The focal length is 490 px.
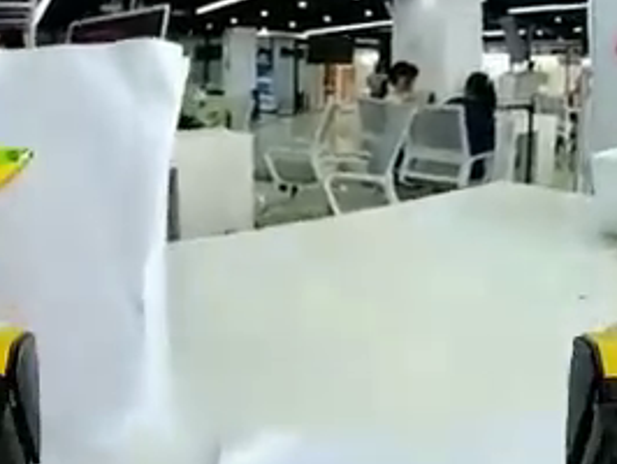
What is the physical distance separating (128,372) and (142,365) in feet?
0.036

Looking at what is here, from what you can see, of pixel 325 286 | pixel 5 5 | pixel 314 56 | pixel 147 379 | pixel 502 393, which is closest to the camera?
pixel 147 379

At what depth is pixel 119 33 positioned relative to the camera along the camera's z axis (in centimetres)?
81.7

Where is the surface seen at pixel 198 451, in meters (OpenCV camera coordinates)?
(-0.075, 0.159, 0.317)

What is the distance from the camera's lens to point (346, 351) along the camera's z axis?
1.504 ft

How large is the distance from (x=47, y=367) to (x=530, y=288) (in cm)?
53.6

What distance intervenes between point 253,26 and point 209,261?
4741 millimetres

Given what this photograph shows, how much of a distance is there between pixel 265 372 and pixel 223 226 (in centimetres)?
197.7

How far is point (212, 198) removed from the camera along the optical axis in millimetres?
2282

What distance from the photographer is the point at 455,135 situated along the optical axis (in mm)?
2971

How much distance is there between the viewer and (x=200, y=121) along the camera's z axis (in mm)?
2720

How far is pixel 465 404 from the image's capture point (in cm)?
36.8

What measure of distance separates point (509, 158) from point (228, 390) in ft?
12.298

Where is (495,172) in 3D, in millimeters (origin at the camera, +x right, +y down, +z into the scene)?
(1473, -420, 3647)

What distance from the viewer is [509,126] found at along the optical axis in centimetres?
360.9

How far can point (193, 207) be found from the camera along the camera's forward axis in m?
2.231

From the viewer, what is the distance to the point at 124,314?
0.966ft

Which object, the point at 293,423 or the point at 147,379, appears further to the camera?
the point at 293,423

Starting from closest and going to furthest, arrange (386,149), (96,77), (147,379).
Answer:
1. (147,379)
2. (96,77)
3. (386,149)

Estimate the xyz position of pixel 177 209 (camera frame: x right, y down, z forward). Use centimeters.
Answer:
(-59.7, -8.8, 218.5)

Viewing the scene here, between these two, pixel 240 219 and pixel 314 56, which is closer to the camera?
pixel 240 219

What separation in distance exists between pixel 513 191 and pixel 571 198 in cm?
15.1

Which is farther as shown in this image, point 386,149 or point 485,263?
point 386,149
